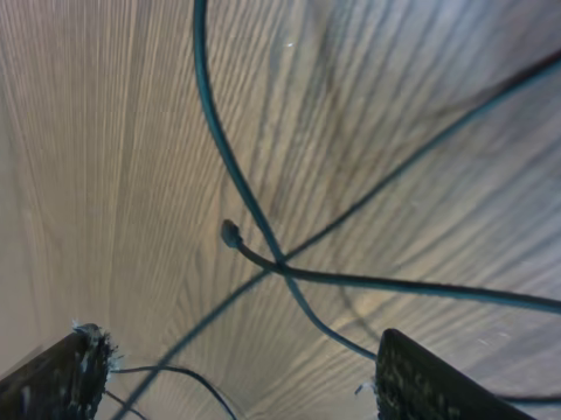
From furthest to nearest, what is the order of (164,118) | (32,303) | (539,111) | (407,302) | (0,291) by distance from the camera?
(32,303), (0,291), (164,118), (407,302), (539,111)

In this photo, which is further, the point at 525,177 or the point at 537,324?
the point at 537,324

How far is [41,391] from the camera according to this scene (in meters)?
0.063

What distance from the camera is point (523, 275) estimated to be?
19.8cm

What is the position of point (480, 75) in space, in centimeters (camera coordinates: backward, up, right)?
(-16.4, 5.6, 8.3)

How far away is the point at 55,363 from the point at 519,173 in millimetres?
188

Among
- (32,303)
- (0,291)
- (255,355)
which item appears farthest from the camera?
(32,303)

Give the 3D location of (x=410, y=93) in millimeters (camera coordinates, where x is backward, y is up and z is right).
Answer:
(-180, 54, 60)

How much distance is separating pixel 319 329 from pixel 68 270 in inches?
13.72

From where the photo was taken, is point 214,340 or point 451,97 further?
point 214,340

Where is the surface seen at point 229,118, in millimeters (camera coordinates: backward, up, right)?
(-234, 57, -32)

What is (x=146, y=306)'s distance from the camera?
1.331 ft

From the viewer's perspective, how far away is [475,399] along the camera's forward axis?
6.3 centimetres

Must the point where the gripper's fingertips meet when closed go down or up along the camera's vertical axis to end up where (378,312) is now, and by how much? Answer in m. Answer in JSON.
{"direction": "down", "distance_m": 0.032}

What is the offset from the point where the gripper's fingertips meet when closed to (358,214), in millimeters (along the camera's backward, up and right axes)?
(-130, 32, 53)

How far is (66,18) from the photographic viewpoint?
0.849 ft

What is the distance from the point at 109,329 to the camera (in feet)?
1.606

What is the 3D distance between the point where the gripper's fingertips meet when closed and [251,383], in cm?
31.2

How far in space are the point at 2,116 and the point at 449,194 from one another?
41.3 centimetres

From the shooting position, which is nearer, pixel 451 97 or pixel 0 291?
pixel 451 97

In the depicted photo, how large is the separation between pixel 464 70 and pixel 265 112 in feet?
0.334

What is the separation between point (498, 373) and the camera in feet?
0.762

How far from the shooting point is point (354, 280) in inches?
9.83

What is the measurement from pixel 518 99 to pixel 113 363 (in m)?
0.584

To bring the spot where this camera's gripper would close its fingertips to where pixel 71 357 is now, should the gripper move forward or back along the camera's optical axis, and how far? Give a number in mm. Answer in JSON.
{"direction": "back", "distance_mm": 21}

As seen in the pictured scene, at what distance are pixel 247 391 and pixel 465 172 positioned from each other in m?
0.310

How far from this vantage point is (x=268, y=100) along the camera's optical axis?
21.6 cm
